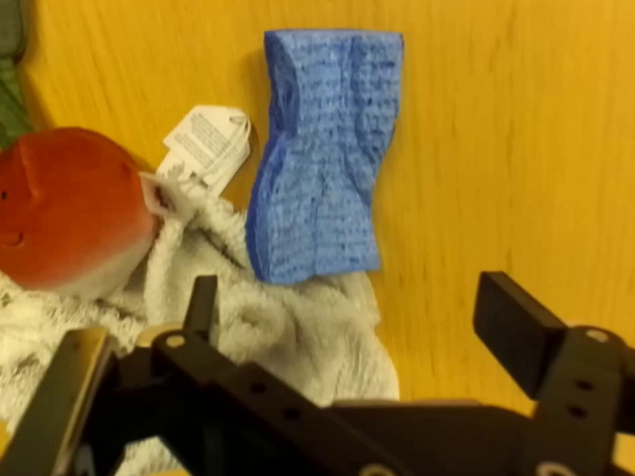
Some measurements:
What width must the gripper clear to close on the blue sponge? 52 mm
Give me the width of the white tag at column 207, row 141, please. 36 mm
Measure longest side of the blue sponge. 105 mm
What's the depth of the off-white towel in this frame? 259 mm
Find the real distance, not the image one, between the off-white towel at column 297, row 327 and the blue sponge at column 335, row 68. 131 mm
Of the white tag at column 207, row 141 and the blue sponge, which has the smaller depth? The blue sponge
